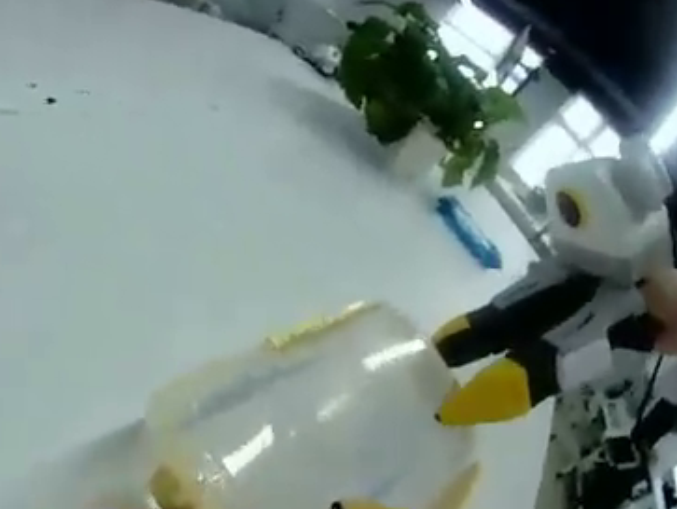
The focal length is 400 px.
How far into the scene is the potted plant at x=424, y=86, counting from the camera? Roughly 59.2 centimeters from the viewpoint.
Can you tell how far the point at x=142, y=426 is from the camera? Around 15.7 centimeters.
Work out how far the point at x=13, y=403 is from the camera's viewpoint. About 11.9 centimeters.
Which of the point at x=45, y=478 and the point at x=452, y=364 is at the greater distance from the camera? The point at x=452, y=364, it's more distant.
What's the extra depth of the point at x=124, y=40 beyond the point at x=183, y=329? I'd say 24.7 centimeters.
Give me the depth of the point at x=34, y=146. Approximately 22.4 centimeters.
